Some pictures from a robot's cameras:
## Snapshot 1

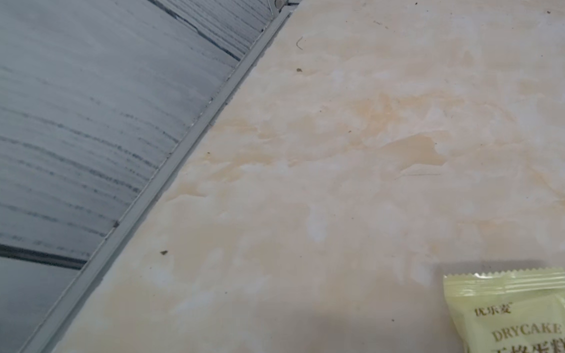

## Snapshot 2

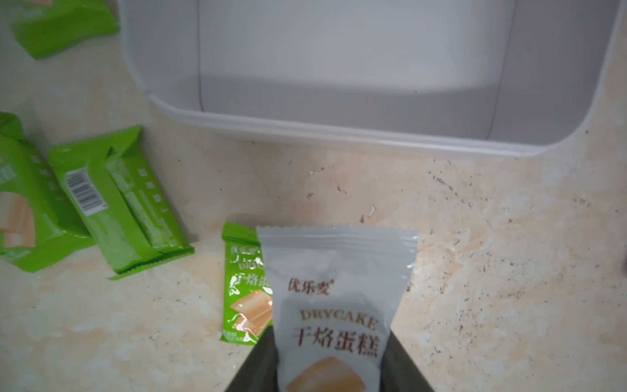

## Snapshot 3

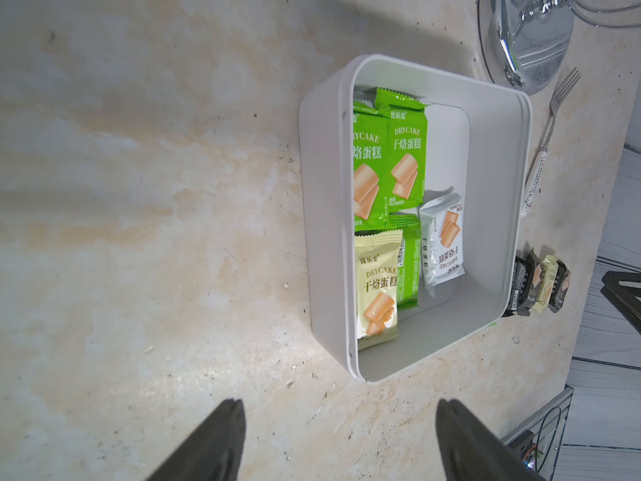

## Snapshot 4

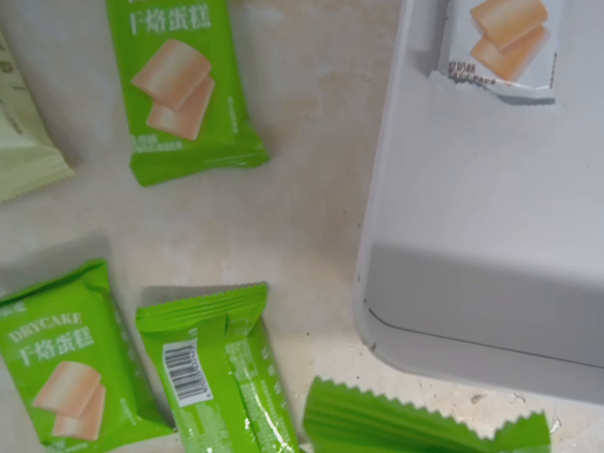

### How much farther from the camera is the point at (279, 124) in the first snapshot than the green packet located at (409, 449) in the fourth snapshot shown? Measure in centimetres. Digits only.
17.9

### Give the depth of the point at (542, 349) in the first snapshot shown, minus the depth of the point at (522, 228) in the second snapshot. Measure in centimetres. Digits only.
-4.7

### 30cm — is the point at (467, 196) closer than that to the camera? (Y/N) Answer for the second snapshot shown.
Y

